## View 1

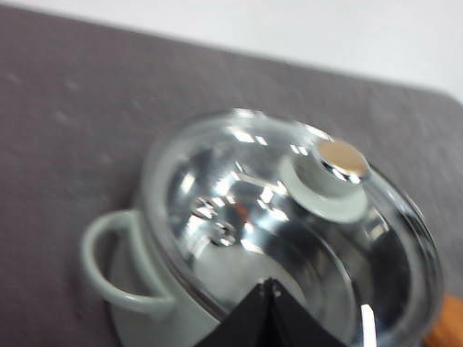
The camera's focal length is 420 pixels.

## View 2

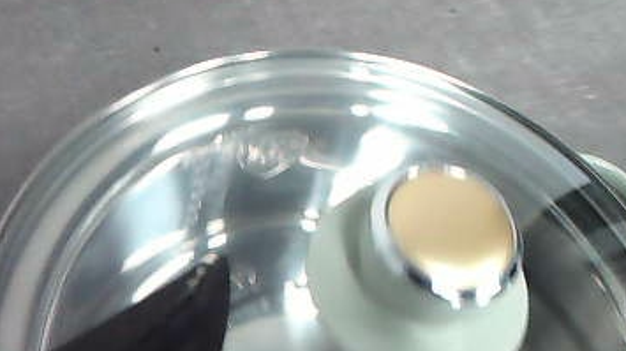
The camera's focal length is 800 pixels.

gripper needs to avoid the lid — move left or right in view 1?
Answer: left
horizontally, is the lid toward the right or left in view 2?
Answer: left
